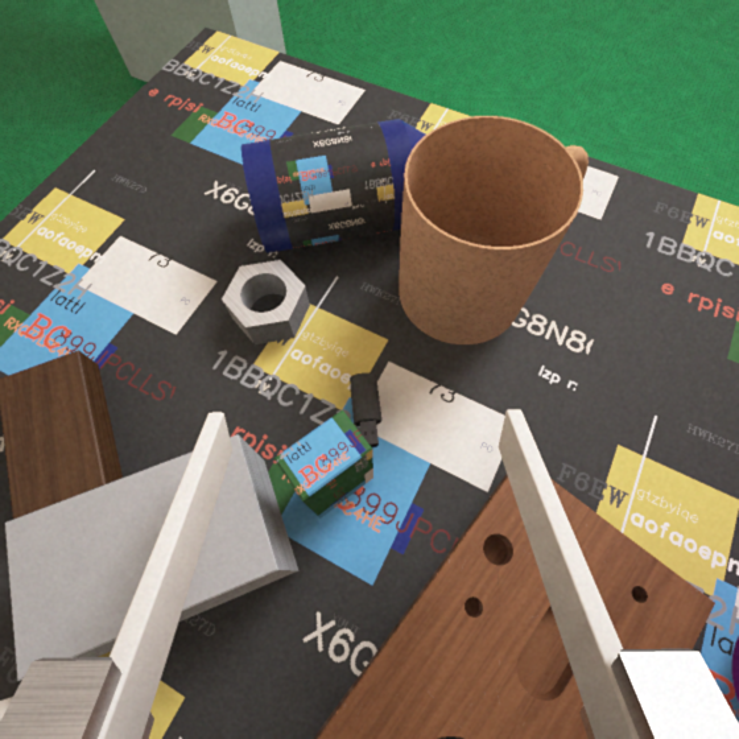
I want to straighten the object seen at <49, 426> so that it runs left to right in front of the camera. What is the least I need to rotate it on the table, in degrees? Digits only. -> 67
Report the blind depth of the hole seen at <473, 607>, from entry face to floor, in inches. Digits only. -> 0.3
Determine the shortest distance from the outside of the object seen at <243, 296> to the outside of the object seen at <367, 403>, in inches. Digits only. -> 1.6
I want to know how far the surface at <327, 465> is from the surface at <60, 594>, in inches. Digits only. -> 4.1
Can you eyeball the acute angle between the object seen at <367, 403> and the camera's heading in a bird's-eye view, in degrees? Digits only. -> 4
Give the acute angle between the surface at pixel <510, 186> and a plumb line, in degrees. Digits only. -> 1
